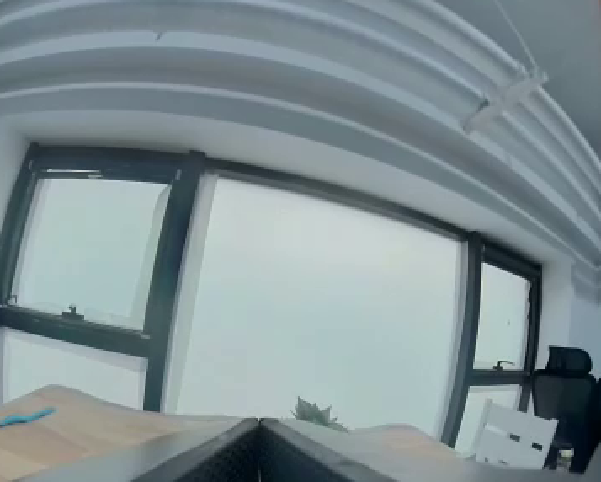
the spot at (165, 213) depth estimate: 102 centimetres
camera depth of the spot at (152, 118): 89 centimetres
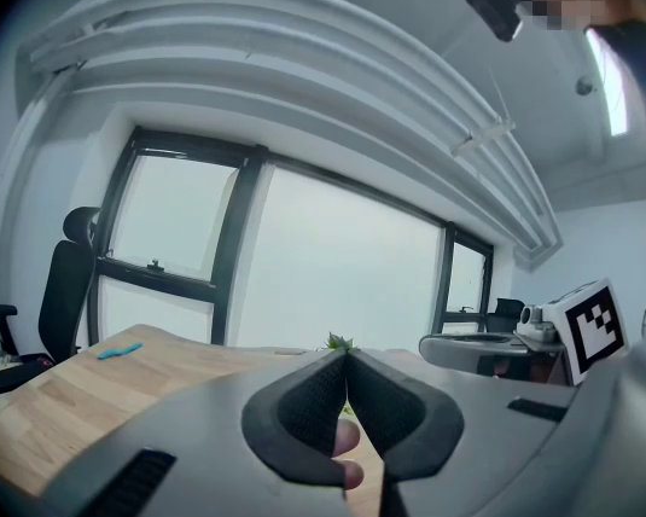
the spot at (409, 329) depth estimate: 136 centimetres
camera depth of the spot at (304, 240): 114 centimetres
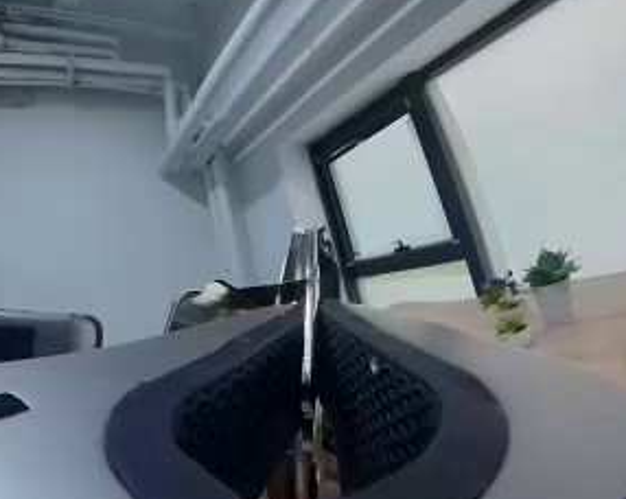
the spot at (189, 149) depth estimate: 231 centimetres
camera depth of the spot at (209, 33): 236 centimetres
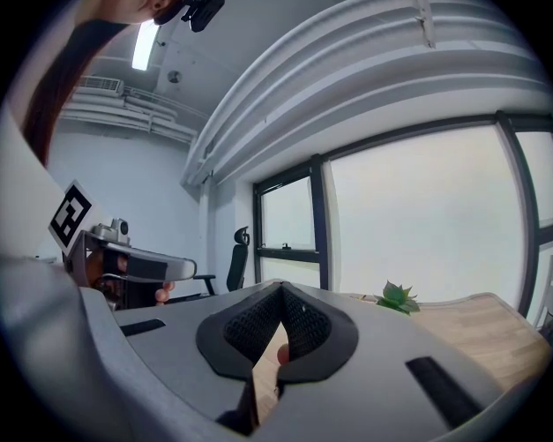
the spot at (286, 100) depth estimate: 71 centimetres
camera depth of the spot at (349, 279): 93 centimetres
